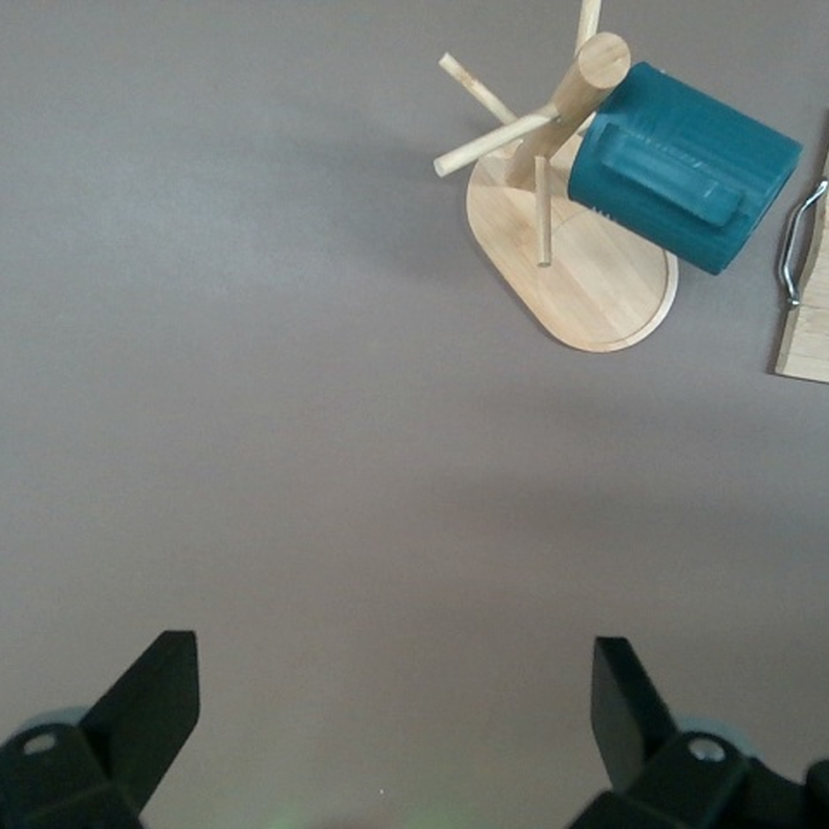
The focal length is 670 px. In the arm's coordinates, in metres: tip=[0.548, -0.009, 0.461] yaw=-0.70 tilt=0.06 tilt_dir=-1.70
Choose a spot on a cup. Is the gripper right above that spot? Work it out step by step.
Cup: pixel (684, 144)
Spot straight below the gripper: (412, 419)
Gap right in the image ≈ 0.139 m
Gap up in the image ≈ 0.172 m
Image right, in the arm's axes = (cos(yaw), sin(yaw)) = (cos(-0.70), sin(-0.70)) = (0.765, -0.644)
Image up, in the arm's axes = (-sin(yaw), cos(yaw)) = (0.644, 0.765)
Move = gap right * image right + gap up * image up = 0.139 * (0.765, -0.644) + 0.172 * (0.644, 0.765) = (0.217, 0.042) m
Goal = tip + move = (0.548, -0.009) + (0.217, 0.042) = (0.765, 0.033) m
Length of the move = sqrt(0.217^2 + 0.042^2) = 0.221 m
Lined up (within 0.02 m)? 0.221 >= 0.02, so no
